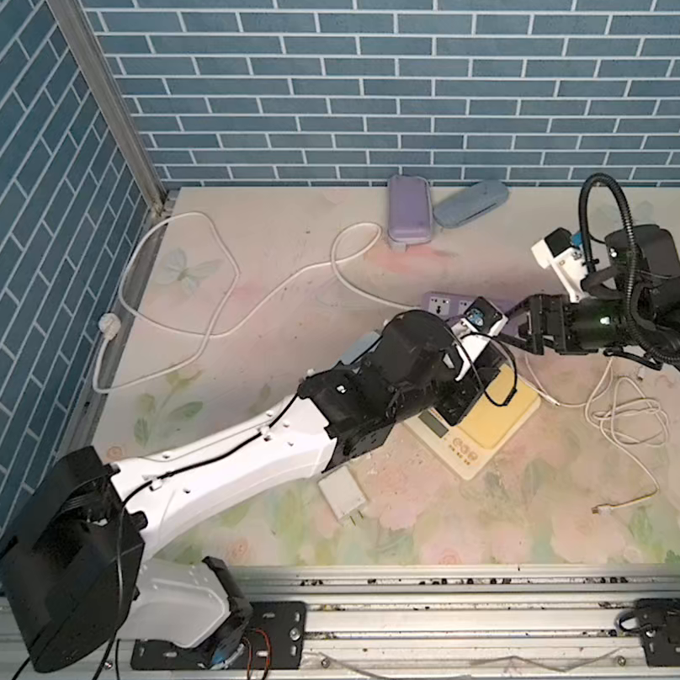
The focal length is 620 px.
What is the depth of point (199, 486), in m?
0.468
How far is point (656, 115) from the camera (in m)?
1.131
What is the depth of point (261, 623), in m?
0.750
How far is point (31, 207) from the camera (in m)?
0.880
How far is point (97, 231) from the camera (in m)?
1.067
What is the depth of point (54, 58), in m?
0.947
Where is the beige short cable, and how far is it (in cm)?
(649, 496), 86.0 cm
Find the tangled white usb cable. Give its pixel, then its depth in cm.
(632, 417), 93.1 cm
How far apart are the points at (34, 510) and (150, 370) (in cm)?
57.1
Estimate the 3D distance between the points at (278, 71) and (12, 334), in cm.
56.5
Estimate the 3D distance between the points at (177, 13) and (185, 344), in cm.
53.4
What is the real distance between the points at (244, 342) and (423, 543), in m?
0.429
